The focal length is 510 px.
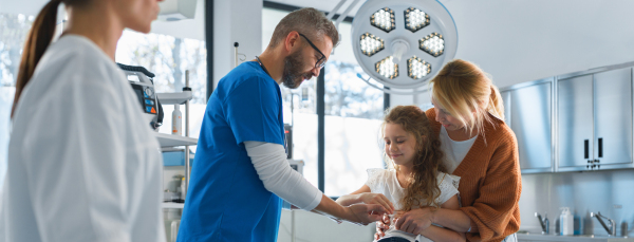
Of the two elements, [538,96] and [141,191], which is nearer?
[141,191]

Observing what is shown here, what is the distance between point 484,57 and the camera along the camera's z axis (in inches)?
213

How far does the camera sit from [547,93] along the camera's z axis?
4.46m

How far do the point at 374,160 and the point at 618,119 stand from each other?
2.86 meters

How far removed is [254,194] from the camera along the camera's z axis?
1.38 m

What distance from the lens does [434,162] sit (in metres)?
1.72

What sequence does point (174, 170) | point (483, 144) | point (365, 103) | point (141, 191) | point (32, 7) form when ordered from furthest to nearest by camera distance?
point (365, 103) > point (32, 7) > point (174, 170) > point (483, 144) > point (141, 191)

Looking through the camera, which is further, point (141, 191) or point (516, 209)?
point (516, 209)

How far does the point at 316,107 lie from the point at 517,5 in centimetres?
237

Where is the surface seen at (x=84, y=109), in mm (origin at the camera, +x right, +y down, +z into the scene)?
(-252, -13, 554)

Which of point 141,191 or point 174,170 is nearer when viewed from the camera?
point 141,191

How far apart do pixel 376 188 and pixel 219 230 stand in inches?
28.0

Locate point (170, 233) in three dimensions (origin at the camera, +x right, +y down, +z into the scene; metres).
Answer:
(-0.92, 0.70, 3.21)

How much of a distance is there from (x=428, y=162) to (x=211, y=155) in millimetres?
736

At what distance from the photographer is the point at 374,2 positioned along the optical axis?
5.90 ft

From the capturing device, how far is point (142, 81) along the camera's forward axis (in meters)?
2.77

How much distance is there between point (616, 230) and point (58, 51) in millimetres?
4639

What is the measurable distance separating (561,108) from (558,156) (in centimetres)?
42

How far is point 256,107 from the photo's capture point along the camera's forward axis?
1.34 m

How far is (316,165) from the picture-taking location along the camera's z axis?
5820 millimetres

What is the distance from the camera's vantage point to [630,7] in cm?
418

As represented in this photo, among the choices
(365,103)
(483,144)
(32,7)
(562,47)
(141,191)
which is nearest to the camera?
(141,191)

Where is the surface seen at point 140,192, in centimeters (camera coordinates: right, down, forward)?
(-21, 9, 61)
